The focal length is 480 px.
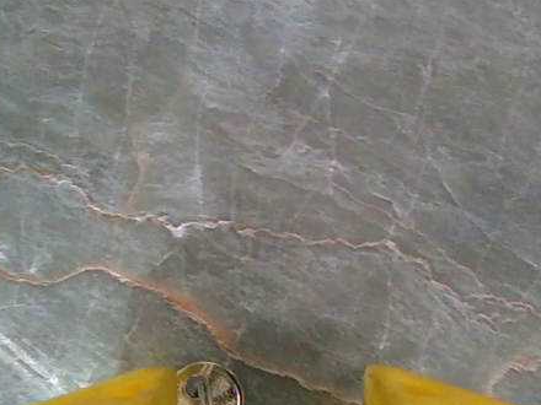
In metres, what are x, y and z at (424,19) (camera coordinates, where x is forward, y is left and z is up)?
(0.121, -0.039, 0.046)

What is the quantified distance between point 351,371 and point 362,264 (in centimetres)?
2.5

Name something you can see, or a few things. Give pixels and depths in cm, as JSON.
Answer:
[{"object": "tabletop", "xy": [303, 163], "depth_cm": 11.4}]

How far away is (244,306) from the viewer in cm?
10.9

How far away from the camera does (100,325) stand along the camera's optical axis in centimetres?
10.6

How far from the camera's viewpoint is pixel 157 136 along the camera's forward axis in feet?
0.365

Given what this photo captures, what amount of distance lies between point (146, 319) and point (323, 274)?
0.041 metres

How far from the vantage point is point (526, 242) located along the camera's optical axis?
11.7 cm

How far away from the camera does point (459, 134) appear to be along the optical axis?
11.8cm

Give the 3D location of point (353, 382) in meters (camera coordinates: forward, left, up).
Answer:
(0.109, -0.019, -0.041)

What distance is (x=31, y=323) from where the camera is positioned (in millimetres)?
104

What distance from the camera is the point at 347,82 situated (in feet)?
0.384

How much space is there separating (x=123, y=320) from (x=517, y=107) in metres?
0.108

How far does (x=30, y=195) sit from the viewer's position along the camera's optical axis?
0.107 meters
